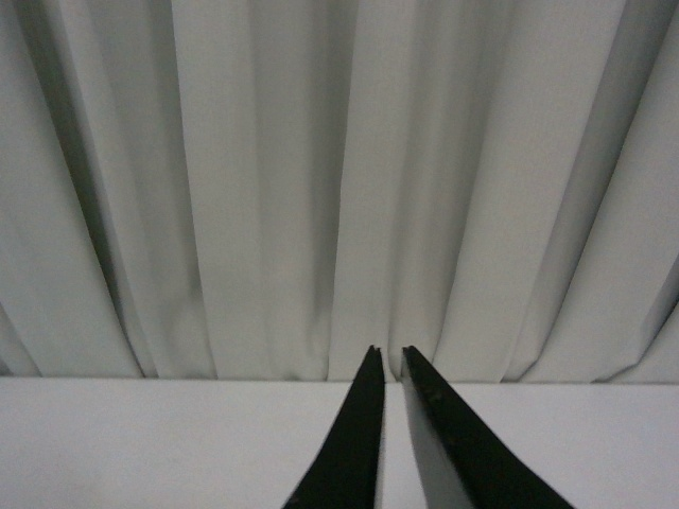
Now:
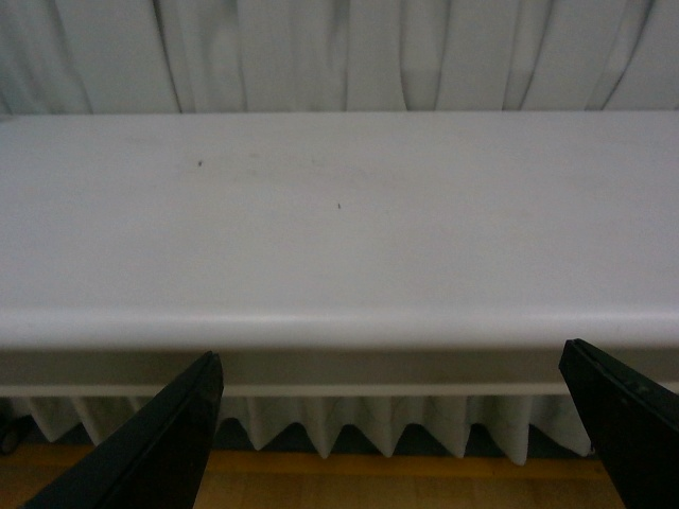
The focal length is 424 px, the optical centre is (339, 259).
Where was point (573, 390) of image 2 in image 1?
on the gripper
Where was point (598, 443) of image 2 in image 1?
on the gripper
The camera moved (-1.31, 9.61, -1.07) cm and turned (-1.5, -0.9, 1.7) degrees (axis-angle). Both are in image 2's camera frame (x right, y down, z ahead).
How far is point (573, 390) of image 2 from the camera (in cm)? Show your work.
Match in image 1: it moves with the camera, so can't triangulate
Depth by eye: about 9.7 cm
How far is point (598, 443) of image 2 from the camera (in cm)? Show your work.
Match in image 1: it moves with the camera, so can't triangulate
Depth by eye: about 9.0 cm
